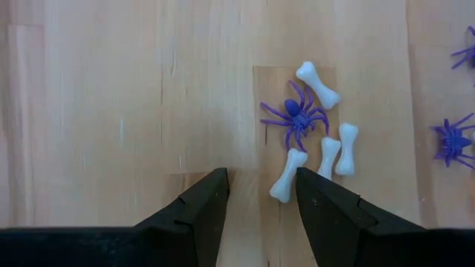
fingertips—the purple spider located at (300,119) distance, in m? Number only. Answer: 0.033
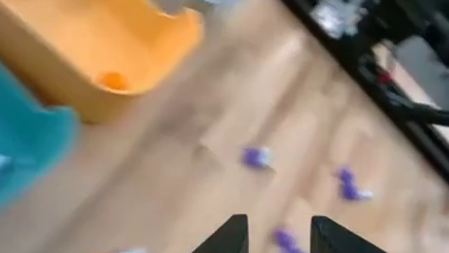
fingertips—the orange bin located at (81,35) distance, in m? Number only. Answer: 0.346
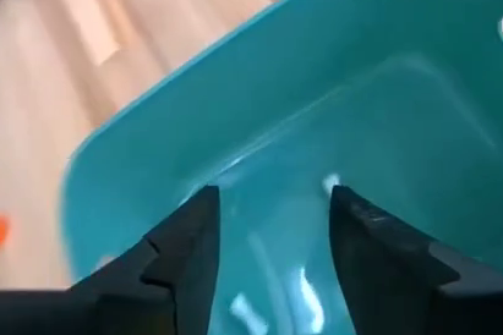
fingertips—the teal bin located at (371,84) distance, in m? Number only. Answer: 0.133
